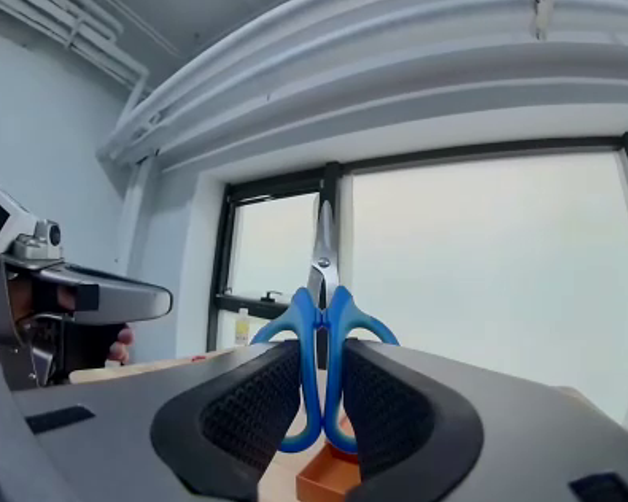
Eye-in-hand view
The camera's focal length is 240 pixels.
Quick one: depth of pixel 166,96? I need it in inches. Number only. 39.6
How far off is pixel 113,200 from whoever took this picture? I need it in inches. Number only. 67.8
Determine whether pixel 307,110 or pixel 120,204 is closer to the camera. pixel 307,110
